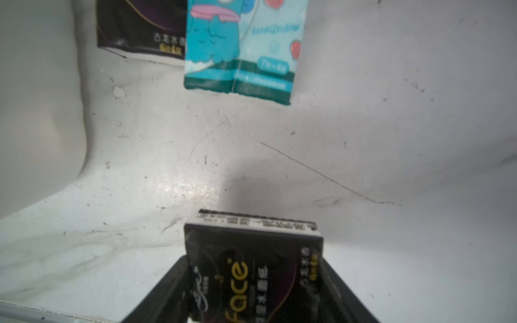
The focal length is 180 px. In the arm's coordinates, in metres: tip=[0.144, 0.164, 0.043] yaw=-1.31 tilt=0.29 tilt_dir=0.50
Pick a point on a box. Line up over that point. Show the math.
Box: pixel (255, 258)
Going straight down, the gripper lands at: (253, 265)
Error right in the picture ≈ 0.002 m
Error up in the picture ≈ 0.016 m
Picture right, in the arm's axes = (cos(yaw), sin(yaw)) = (cos(-1.31), sin(-1.31)) = (0.258, -0.966)
Picture up, in the arm's axes = (-sin(yaw), cos(yaw)) = (0.966, 0.258)
Move = error right × picture right + error up × picture up = 0.002 × (0.258, -0.966) + 0.016 × (0.966, 0.258) = (0.016, 0.002) m
Goal = tip + move = (0.144, 0.164) + (0.016, 0.002) = (0.160, 0.166) m
Length of the move = √(0.016² + 0.002²) = 0.016 m
Lined up before moving (within 0.02 m)? 0.016 < 0.02, so yes
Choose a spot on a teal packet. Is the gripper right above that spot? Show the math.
Teal packet: pixel (243, 35)
Going straight down, the gripper lands at: (253, 265)
Error right in the picture ≈ -0.005 m
Error up in the picture ≈ 0.103 m
Picture right, in the arm's axes = (cos(yaw), sin(yaw)) = (cos(-1.31), sin(-1.31)) = (0.258, -0.966)
Picture up, in the arm's axes = (-sin(yaw), cos(yaw)) = (0.966, 0.258)
Move = error right × picture right + error up × picture up = -0.005 × (0.258, -0.966) + 0.103 × (0.966, 0.258) = (0.098, 0.031) m
Goal = tip + move = (0.144, 0.164) + (0.098, 0.031) = (0.242, 0.195) m
Length of the move = √(0.098² + 0.031²) = 0.103 m
Lined up (within 0.02 m)? 0.103 ≥ 0.02, so no
